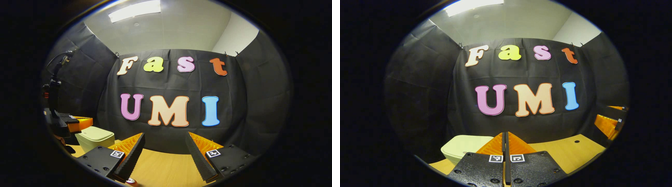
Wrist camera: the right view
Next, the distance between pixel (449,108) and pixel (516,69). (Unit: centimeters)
about 84.5 centimeters
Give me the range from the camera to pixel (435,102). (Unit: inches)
about 21.4 inches
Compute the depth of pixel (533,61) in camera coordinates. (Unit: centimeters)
about 71.6 centimeters
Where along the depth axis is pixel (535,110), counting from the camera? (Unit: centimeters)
about 65.1 centimeters
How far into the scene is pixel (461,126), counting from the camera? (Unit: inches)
about 30.9 inches
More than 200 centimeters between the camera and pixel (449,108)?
no
